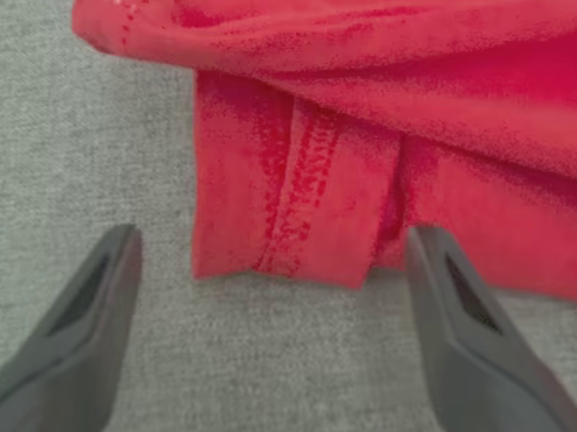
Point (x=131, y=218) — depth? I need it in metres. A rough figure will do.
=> 0.13 m.
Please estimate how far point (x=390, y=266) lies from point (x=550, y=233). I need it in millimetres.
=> 28 mm.
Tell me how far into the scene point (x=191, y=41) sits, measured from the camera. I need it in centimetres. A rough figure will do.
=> 10 cm.
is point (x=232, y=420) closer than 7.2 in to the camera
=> Yes.
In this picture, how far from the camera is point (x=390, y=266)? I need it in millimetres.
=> 118 mm.
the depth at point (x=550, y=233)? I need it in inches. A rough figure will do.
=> 5 in.
